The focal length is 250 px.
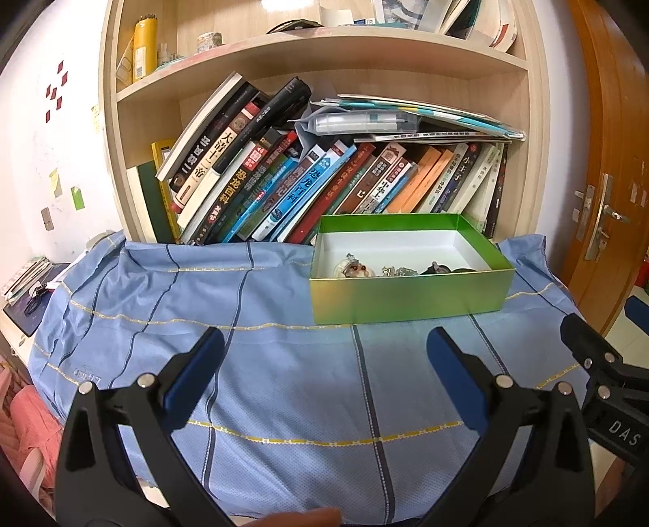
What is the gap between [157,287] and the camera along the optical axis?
0.398 meters

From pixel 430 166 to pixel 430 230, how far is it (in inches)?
4.89

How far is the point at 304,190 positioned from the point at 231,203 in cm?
13.3

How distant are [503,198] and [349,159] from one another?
347 millimetres

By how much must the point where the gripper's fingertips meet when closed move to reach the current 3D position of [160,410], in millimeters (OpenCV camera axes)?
(-51, 13, -76)

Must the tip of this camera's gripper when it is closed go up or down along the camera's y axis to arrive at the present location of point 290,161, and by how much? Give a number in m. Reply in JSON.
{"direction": "up", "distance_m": 0.190}

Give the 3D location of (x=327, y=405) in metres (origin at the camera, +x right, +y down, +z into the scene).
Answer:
(0.002, 0.146, 0.216)

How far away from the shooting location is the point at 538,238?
334 millimetres

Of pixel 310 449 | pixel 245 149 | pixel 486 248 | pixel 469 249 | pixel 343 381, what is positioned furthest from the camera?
pixel 469 249

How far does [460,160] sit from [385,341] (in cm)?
36.2

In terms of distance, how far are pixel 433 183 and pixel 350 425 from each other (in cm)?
42.4

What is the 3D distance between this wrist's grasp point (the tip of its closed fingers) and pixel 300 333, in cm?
18.7

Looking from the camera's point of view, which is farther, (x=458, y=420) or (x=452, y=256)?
(x=452, y=256)

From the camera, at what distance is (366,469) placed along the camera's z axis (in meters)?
0.153

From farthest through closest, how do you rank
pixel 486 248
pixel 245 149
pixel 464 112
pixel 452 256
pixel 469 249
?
pixel 452 256, pixel 469 249, pixel 245 149, pixel 486 248, pixel 464 112

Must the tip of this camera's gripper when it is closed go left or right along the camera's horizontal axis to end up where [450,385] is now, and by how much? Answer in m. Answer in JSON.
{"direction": "right", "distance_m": 0.049}

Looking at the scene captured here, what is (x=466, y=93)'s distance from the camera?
0.458 metres

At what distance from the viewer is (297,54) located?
33.2cm

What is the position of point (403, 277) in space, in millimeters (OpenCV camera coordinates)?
(88, 22, 271)

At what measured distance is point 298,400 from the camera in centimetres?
22.1

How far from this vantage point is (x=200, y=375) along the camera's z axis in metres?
0.080

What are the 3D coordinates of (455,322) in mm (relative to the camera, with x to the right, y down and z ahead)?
(175, 86, 296)

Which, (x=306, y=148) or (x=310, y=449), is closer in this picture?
(x=310, y=449)

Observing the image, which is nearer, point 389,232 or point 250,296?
point 250,296

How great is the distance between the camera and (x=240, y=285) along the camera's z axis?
0.394 meters

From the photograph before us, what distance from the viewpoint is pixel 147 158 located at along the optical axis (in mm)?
393

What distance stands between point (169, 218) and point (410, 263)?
509 millimetres
